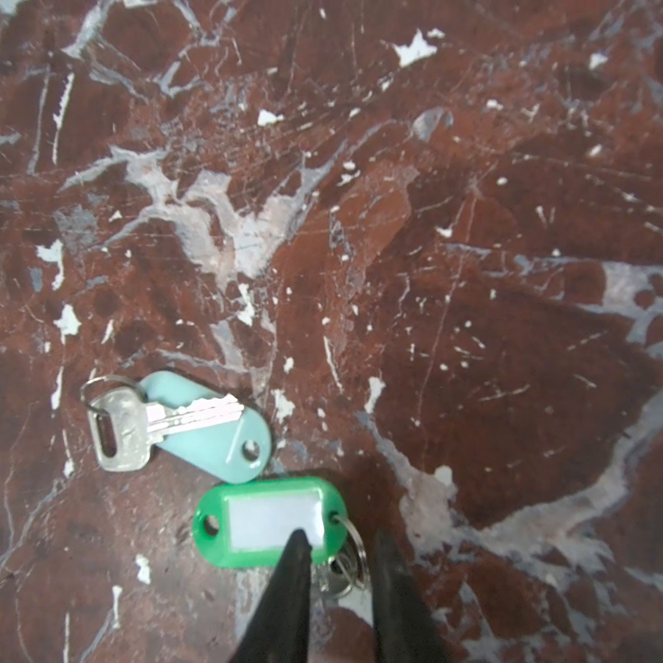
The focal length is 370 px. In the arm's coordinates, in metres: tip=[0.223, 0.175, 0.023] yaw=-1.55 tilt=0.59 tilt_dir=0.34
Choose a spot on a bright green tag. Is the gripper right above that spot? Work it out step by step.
Bright green tag: at (248, 516)
Where the gripper would land: (340, 527)
Offset right in the image ≈ -0.028 m
Offset up in the image ≈ 0.001 m
Image right, in the arm's axes = (cos(yaw), sin(yaw)) = (cos(-1.55), sin(-1.55)) = (0.021, -1.000)
Image up, in the arm's axes = (-sin(yaw), cos(yaw)) = (1.000, 0.021)
Move = offset right × image right + offset up × image up = -0.028 × (0.021, -1.000) + 0.001 × (1.000, 0.021) = (0.000, 0.028) m
Target = tip + move = (0.223, 0.175) + (0.000, 0.028) = (0.223, 0.203) m
Length of the move = √(0.000² + 0.028²) = 0.028 m
Lined up (within 0.02 m)? 0.028 ≥ 0.02, so no
